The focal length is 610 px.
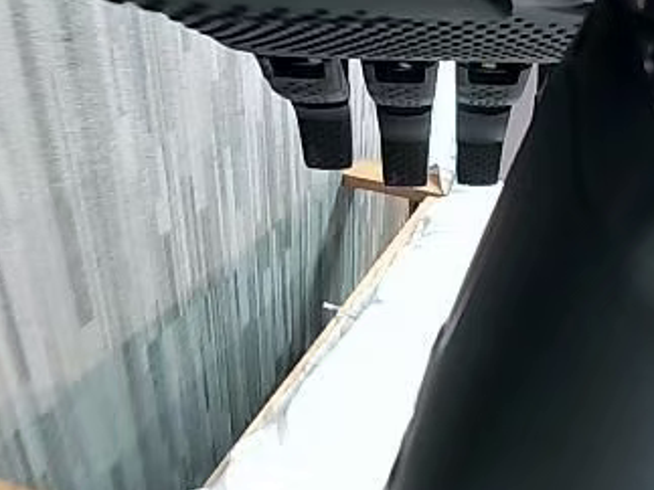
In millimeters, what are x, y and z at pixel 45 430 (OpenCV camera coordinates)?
(-395, 263, 1060)

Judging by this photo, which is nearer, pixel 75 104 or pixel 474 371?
pixel 474 371

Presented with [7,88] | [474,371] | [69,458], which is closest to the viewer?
[474,371]

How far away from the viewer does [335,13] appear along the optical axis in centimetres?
7.9

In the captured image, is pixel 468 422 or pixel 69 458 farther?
pixel 69 458

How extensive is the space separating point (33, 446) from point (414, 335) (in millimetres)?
575

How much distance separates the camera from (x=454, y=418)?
0.078 meters

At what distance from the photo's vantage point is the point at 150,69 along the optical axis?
1062 mm

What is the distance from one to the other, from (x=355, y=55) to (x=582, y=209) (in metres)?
0.055

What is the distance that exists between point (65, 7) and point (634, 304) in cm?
97.4

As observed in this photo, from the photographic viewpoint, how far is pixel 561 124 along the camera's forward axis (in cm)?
6.0

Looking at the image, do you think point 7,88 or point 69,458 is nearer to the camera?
point 7,88

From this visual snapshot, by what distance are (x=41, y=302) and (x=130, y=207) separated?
7.63 inches

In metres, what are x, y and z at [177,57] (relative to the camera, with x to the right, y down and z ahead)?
(-0.248, -0.322, 1.112)

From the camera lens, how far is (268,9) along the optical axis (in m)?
0.080

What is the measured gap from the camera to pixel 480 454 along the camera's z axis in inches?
2.96

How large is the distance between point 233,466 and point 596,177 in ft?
2.905

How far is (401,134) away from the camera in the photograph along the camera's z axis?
0.561ft

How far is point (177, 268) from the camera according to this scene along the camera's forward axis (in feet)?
4.107

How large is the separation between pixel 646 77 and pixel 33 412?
1096 mm

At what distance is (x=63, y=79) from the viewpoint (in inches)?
36.39

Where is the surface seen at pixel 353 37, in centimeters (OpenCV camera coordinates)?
(0.4, -3.1, 9.1)

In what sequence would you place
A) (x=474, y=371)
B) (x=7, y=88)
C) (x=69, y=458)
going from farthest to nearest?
(x=69, y=458), (x=7, y=88), (x=474, y=371)
